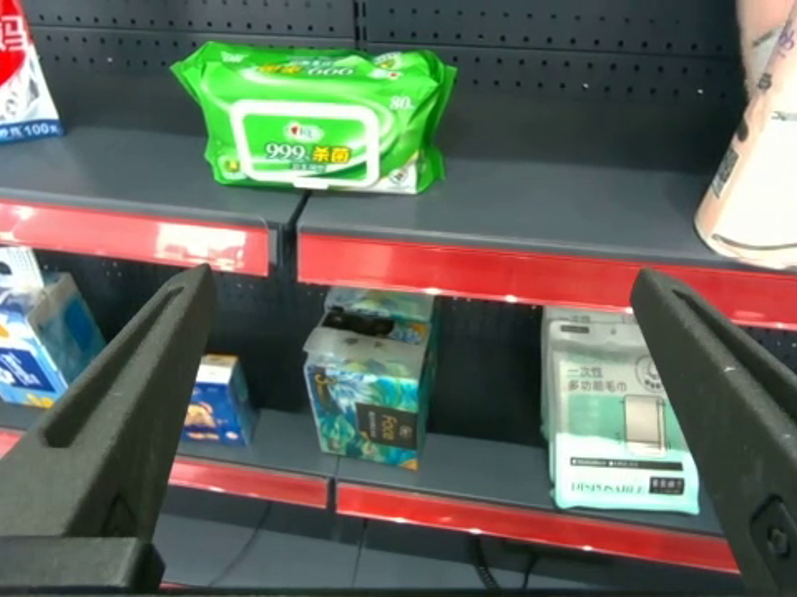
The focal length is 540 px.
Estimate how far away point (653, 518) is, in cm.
66.3
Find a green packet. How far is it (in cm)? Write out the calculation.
Position in the image: (322, 116)
Endpoints: (204, 112), (436, 123)
Size in pixels = √((436 − 204)² + (123 − 112)²) = 232 px
Real size ≈ 18.3 cm
Distance from the camera = focal length × real size / size in pixels = 540 × 18.3 / 232 = 42.6 cm
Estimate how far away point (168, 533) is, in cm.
97.0
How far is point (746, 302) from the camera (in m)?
0.406
